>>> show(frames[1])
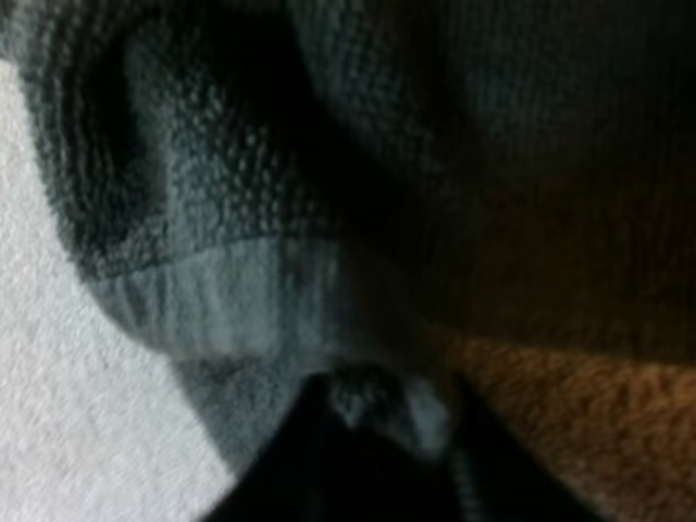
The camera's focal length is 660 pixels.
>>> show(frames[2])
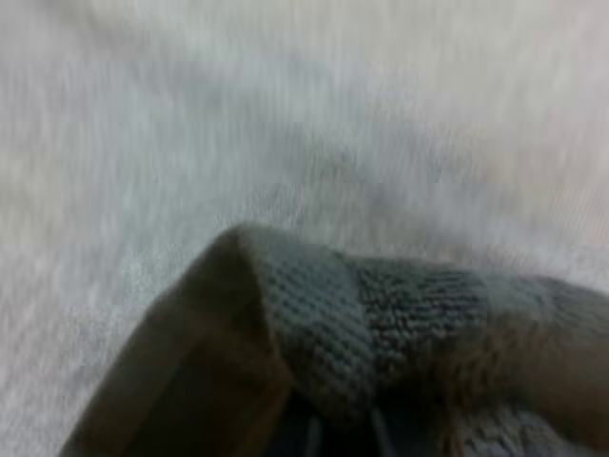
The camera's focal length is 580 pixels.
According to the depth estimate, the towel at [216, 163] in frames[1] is 12.3 cm from the camera.
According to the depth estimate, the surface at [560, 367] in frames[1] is 13.1 cm from the camera.
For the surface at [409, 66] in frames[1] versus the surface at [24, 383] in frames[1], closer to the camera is the surface at [409, 66] in frames[1].
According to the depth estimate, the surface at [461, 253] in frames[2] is 24.9 cm from the camera.
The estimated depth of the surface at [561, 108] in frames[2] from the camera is 26.5 cm.
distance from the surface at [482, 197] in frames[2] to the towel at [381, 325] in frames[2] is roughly 16.3 cm
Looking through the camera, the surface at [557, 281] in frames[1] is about 12.7 cm away.
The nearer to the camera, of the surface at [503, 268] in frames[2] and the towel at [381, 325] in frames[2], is the towel at [381, 325] in frames[2].
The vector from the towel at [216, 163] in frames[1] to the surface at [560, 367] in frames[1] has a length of 7.7 cm.
